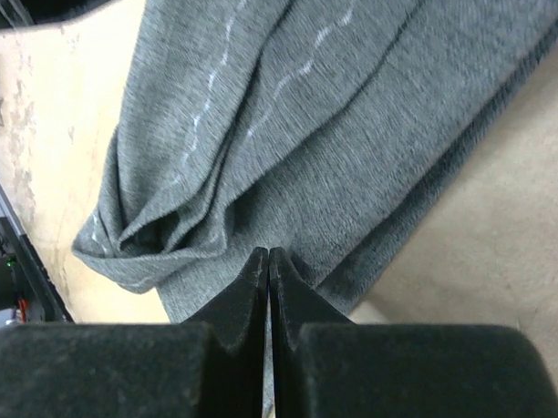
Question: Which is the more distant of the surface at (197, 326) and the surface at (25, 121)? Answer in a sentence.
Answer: As for the surface at (197, 326) and the surface at (25, 121), the farther away is the surface at (25, 121).

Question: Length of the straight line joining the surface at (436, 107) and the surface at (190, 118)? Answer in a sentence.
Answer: From the surface at (436, 107) to the surface at (190, 118) it is 11.2 centimetres.

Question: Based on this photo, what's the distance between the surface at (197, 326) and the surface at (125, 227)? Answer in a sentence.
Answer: The estimated distance from the surface at (125, 227) to the surface at (197, 326) is 19.1 centimetres.

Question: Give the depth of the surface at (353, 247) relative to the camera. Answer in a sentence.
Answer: Along the camera's viewing axis, the surface at (353, 247) is 13.3 centimetres out.

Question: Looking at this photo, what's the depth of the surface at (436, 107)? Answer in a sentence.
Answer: The surface at (436, 107) is at a depth of 11.0 centimetres.

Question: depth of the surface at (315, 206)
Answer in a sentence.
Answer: The camera's distance to the surface at (315, 206) comes out to 14.1 centimetres.

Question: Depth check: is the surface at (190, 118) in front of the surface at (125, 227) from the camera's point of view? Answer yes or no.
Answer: Yes

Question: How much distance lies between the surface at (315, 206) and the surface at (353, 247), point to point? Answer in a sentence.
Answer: The estimated distance from the surface at (353, 247) to the surface at (315, 206) is 2.0 centimetres.

